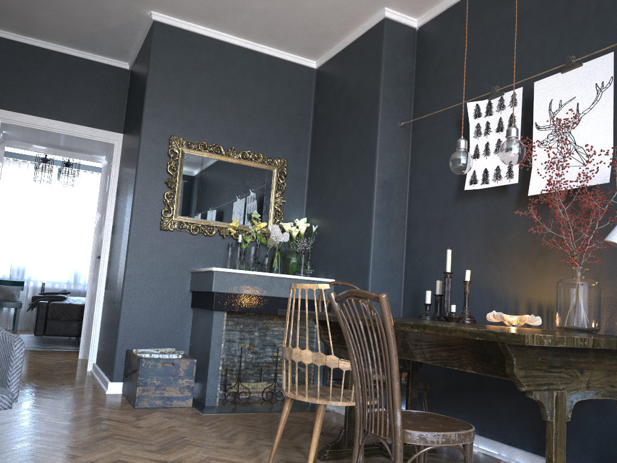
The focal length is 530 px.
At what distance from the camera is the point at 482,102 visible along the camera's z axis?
329 centimetres

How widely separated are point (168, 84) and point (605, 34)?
10.2ft

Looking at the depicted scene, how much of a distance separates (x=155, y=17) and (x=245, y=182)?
4.93 feet

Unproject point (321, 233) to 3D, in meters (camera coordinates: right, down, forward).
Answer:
(0.11, -0.06, 4.52)

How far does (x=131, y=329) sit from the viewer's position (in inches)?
160

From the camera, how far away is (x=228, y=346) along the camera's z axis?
14.3ft

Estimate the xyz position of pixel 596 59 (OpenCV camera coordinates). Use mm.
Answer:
(1417, -887, 2626)

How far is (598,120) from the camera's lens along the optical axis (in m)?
2.58

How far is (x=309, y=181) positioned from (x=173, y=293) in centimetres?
156

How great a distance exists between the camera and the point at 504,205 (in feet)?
10.4

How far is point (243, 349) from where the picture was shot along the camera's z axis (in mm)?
4431

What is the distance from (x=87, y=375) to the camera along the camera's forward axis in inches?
184

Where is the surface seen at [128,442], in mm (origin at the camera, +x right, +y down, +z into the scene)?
(-916, 1025, 2710)

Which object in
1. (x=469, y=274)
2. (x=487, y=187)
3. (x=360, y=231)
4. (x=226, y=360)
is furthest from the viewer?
(x=226, y=360)

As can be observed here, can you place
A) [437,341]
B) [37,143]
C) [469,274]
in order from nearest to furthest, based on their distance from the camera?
1. [437,341]
2. [469,274]
3. [37,143]

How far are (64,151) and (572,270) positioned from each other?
5209mm

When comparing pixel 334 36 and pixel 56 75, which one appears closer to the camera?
pixel 334 36

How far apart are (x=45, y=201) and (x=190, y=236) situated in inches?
229

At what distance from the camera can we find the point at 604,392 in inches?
71.5

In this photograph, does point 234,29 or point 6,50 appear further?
point 6,50

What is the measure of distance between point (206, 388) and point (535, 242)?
236cm

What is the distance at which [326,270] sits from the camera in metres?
4.37
